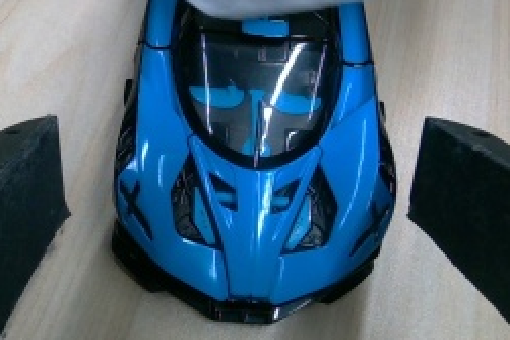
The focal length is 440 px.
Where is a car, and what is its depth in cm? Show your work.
Pixel: (255, 182)
Edge pixels: (239, 321), (272, 18)
Apparent size = sqrt((272 - 239)^2 + (321 - 18)^2) = 305 px
True size: about 7.6 cm
Depth = focal length * true size / apparent size = 440 * 7.6 / 305 = 11.0 cm
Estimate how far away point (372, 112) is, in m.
0.112
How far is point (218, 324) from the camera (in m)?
0.110
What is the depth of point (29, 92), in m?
0.136
